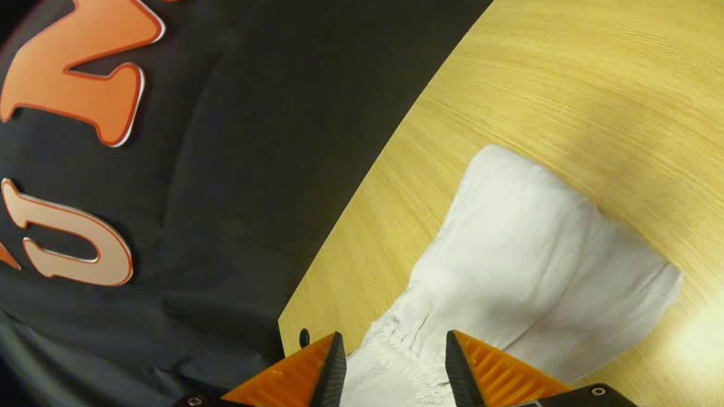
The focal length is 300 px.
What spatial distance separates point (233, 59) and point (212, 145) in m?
0.133

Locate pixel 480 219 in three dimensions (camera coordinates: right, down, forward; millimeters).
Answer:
(111, 17, 257)

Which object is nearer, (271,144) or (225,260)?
(271,144)

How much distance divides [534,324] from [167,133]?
456mm

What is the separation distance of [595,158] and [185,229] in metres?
0.555

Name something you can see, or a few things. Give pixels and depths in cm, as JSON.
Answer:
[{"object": "gathered waist", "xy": [426, 380], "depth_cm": 23.0}]

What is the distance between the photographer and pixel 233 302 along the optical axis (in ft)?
2.004

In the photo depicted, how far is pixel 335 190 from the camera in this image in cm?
50.8

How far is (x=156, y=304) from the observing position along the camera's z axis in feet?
1.726

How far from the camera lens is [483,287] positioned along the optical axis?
228 millimetres

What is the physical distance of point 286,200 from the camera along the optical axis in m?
0.475

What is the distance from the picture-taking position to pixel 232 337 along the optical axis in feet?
2.181

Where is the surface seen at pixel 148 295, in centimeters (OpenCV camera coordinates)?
(-49.9, 23.2, 51.1)

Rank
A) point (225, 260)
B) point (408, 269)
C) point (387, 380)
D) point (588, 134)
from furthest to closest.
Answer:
point (225, 260) > point (408, 269) > point (387, 380) > point (588, 134)

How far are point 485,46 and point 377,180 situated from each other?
1.004ft

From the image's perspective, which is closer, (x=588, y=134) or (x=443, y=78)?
(x=588, y=134)

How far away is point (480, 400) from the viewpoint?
0.243 feet

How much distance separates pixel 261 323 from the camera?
70.1 centimetres
